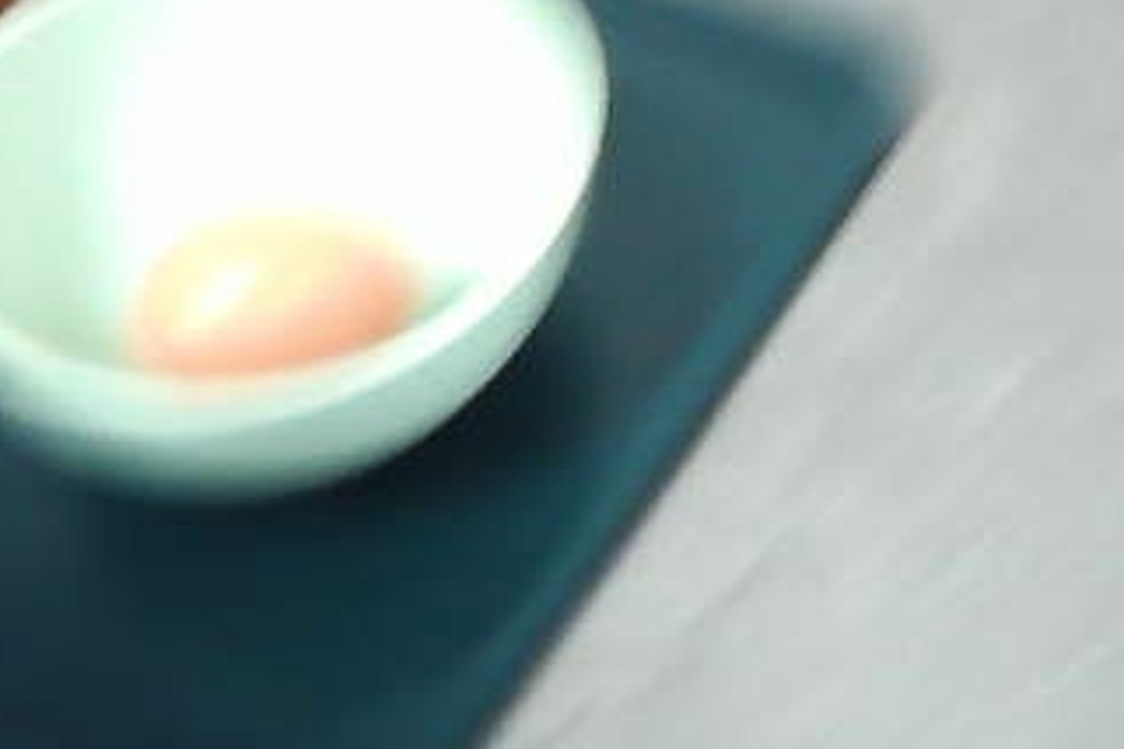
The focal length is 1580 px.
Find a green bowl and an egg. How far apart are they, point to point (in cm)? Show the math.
Green bowl: at (362, 54), depth ≈ 35.4 cm
Egg: at (260, 295), depth ≈ 32.5 cm
Difference in the image plane ≈ 6.0 cm
Depth difference = 35.4 - 32.5 = 2.9 cm
Total distance = √(difference in the image plane² + depth difference²) = √(6.0² + 2.9²) = 6.7 cm
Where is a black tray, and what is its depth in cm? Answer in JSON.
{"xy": [229, 698], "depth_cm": 31.0}
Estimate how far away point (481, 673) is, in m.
0.309
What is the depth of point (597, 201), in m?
0.382
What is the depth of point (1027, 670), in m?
0.313
